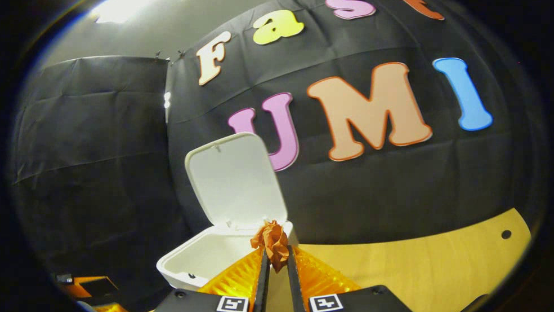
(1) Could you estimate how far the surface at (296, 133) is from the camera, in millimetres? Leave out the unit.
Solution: 735
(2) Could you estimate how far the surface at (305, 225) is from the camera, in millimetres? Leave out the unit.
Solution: 760
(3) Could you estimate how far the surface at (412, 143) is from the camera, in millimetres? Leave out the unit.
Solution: 527
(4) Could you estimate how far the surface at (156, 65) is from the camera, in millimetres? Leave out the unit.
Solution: 1086
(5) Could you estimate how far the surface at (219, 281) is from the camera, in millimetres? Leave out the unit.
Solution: 87
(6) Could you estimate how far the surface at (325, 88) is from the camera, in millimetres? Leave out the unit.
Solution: 661
